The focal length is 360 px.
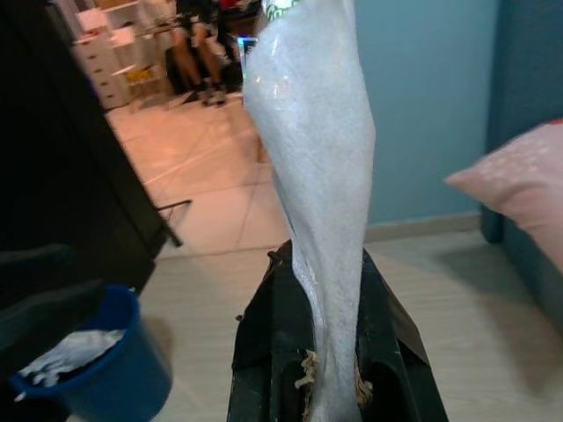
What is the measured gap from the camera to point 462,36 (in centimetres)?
86.5

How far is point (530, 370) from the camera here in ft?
2.677

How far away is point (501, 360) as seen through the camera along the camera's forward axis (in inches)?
33.00

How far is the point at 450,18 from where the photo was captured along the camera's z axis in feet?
2.781

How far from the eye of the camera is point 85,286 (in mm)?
176

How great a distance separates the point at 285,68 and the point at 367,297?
0.045 meters

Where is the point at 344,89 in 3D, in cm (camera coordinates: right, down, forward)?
(1.1, -2.1, 6.4)

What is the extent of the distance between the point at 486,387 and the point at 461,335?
124mm

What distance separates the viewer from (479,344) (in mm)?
874

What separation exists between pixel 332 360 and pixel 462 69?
1.024 metres

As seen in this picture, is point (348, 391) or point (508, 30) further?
point (508, 30)

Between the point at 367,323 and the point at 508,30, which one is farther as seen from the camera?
the point at 508,30

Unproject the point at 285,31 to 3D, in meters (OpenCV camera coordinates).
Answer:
(0.000, -0.032, 0.064)

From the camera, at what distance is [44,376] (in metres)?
0.836

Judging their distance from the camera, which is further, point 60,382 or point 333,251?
point 60,382

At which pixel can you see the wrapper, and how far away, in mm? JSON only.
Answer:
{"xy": [318, 168], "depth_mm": 64}

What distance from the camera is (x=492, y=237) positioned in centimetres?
110.0

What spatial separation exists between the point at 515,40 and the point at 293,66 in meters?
0.965
